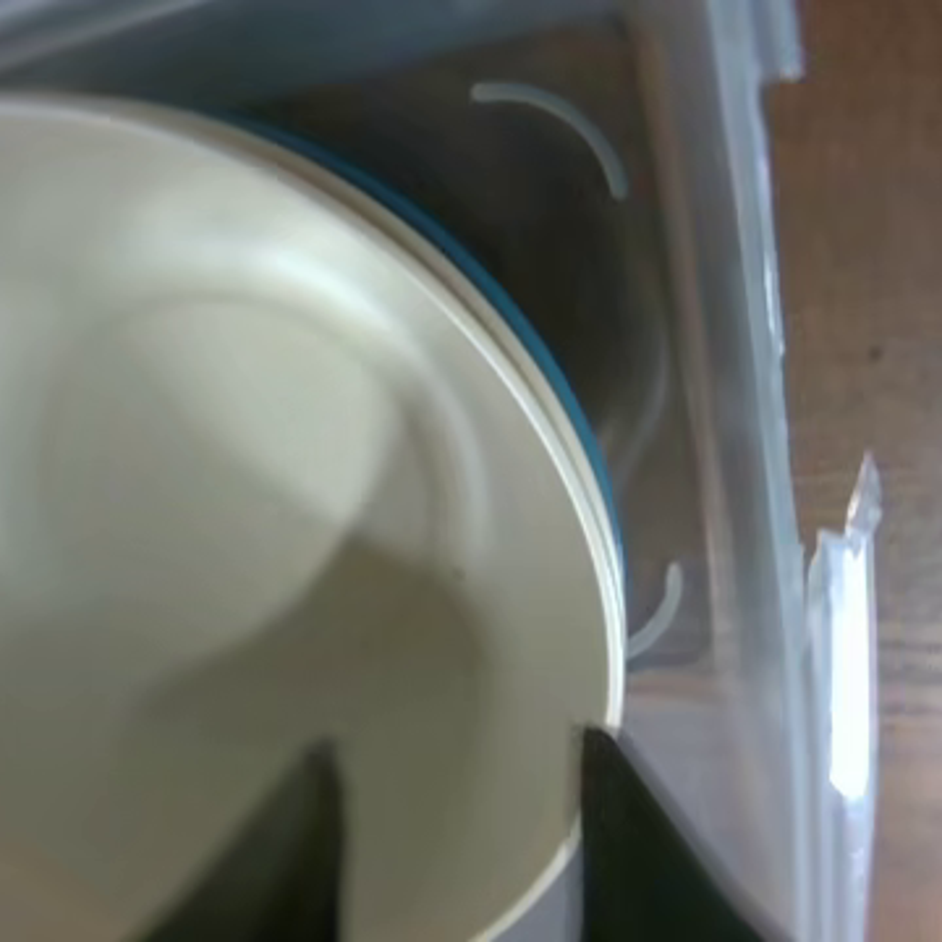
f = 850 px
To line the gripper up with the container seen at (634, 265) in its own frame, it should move 4.3 cm right and 3.4 cm up.
